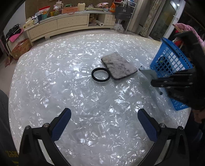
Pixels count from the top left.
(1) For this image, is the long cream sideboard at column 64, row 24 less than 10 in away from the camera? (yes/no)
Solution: no
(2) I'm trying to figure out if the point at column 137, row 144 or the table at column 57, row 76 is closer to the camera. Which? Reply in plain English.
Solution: The point at column 137, row 144, by the look of it.
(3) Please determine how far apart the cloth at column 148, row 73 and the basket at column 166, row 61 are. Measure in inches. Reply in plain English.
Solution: About 3.4 in.
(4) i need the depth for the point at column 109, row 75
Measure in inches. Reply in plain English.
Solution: Depth: 8.0 in.
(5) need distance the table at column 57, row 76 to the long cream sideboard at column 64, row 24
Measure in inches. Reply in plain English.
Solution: The distance is about 52.6 in.
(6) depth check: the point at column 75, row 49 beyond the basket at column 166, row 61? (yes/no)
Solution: yes
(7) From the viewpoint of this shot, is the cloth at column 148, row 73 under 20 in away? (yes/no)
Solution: yes
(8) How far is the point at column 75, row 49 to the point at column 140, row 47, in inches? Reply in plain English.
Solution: It comes to 12.3 in.
